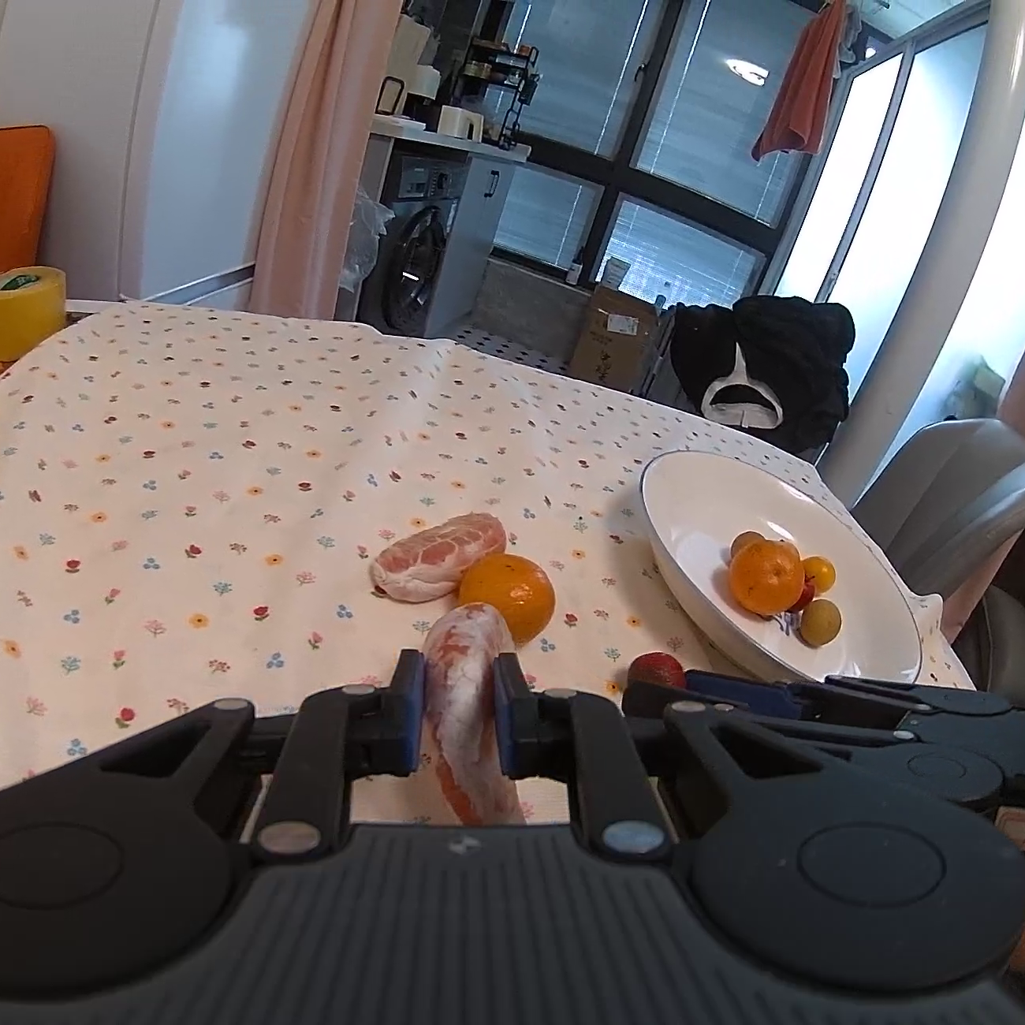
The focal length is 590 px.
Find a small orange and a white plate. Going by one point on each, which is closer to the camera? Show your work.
Small orange: at (505, 582), depth ≈ 23.2 cm
White plate: at (702, 500), depth ≈ 35.5 cm
Compare the depths: 23.2 < 35.5
Closer to the camera: small orange
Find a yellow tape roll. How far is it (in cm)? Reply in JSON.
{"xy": [18, 307], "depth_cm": 30.1}
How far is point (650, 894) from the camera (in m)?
0.05
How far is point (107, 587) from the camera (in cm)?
20.5
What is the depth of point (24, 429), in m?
0.24
